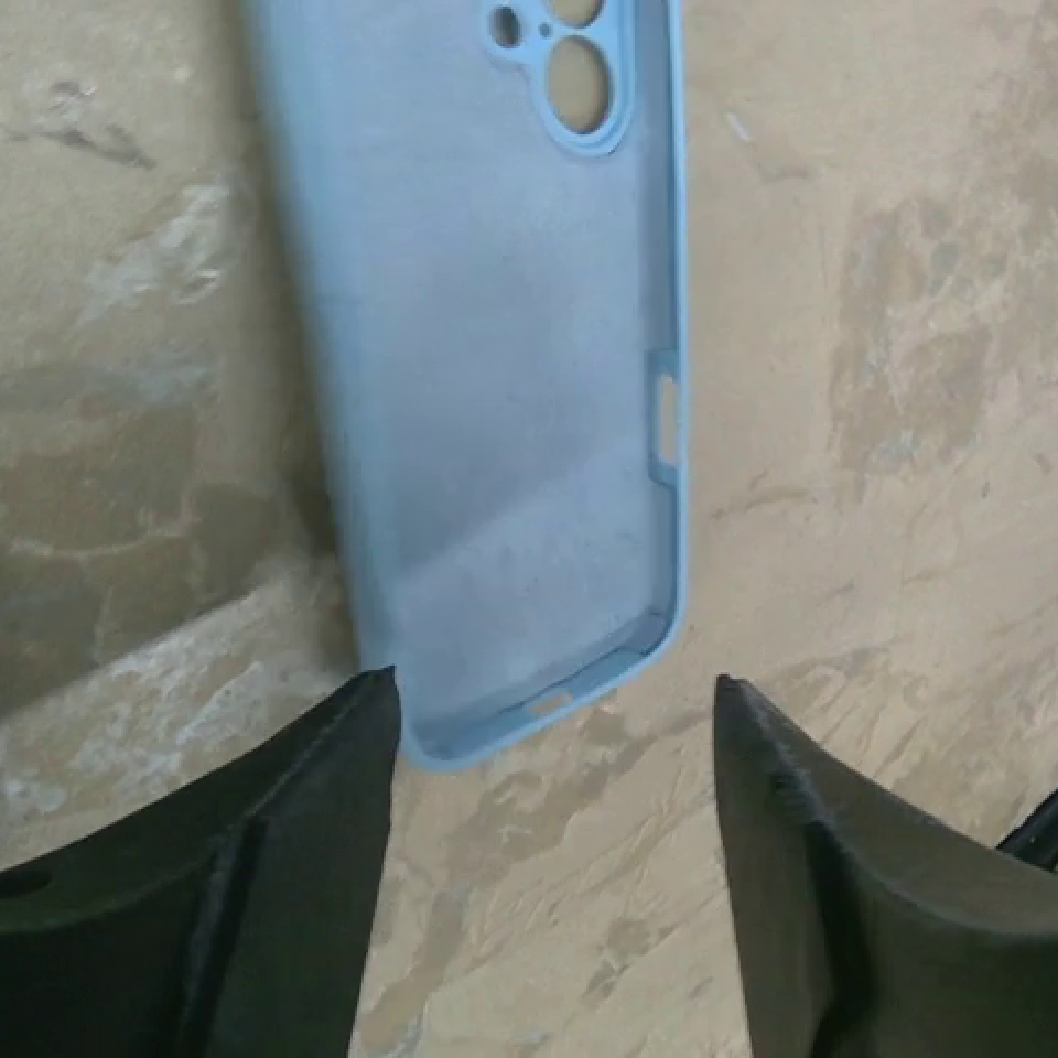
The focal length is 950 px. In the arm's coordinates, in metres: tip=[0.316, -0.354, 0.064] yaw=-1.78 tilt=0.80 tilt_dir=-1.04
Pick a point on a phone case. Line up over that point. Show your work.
Phone case: at (483, 214)
Going straight down, the gripper lands at: (410, 594)
Error right in the picture ≈ 0.017 m
Error up in the picture ≈ 0.070 m
Picture right, in the arm's axes = (cos(yaw), sin(yaw)) = (cos(-1.78), sin(-1.78)) = (-0.208, -0.978)
Picture up, in the arm's axes = (-sin(yaw), cos(yaw)) = (0.978, -0.208)
Move = error right × picture right + error up × picture up = 0.017 × (-0.208, -0.978) + 0.070 × (0.978, -0.208) = (0.065, -0.031) m
Target = tip + move = (0.316, -0.354) + (0.065, -0.031) = (0.381, -0.385) m
Length of the move = √(0.065² + (-0.031)²) = 0.072 m
Lined up already (within 0.02 m)? 0.072 ≥ 0.02, so no
